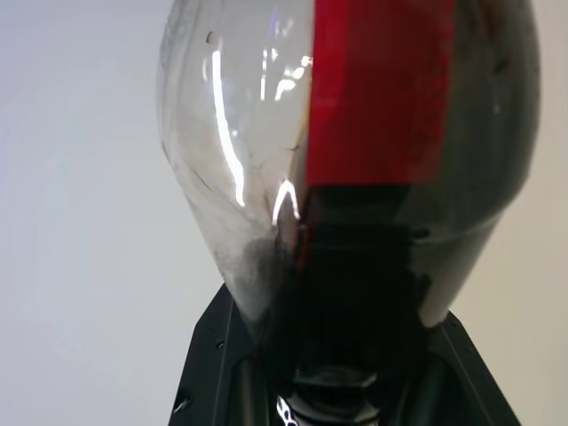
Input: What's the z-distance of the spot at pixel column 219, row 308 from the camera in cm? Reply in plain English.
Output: In this image, the depth of the spot at pixel column 219, row 308 is roughly 7.3 cm.
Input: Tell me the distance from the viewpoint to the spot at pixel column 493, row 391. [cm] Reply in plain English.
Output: From the lens, the spot at pixel column 493, row 391 is about 6.2 cm away.
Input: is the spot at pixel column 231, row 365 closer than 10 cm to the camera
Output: yes
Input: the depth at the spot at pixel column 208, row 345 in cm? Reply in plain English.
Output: The depth of the spot at pixel column 208, row 345 is 6.6 cm.
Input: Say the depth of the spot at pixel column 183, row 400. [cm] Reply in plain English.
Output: The spot at pixel column 183, row 400 is at a depth of 5.7 cm.
